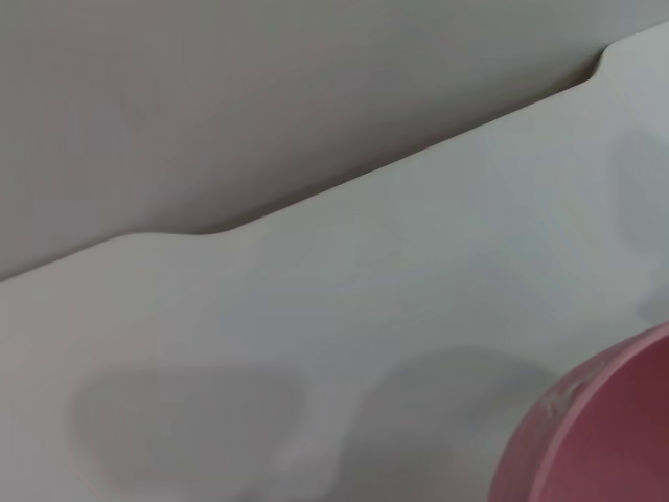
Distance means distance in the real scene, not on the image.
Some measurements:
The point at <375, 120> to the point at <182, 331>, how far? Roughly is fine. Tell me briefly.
The distance is about 18 cm.
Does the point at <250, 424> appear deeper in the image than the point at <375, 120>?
no
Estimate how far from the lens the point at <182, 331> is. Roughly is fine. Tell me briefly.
I'd estimate 32 cm.
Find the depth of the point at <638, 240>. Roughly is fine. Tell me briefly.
Looks like 38 cm.
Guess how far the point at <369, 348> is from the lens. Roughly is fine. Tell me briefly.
32 cm.
